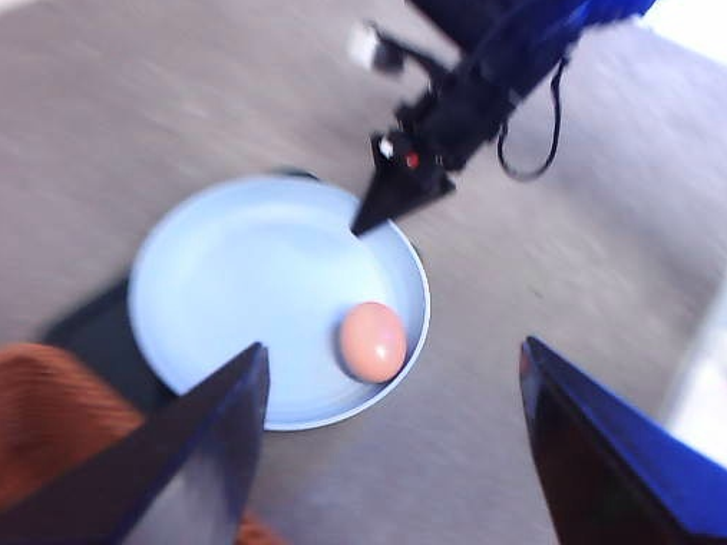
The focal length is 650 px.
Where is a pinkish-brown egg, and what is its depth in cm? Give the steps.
Position in the image: (372, 337)
Edges: (373, 301), (373, 382)
Apparent size = 382 - 301 = 81 px
True size ≈ 6.0 cm
Distance = focal length · true size / apparent size = 650 · 6.0 / 81 = 48.1 cm
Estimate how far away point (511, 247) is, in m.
0.60
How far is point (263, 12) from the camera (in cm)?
80.9
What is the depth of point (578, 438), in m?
0.09
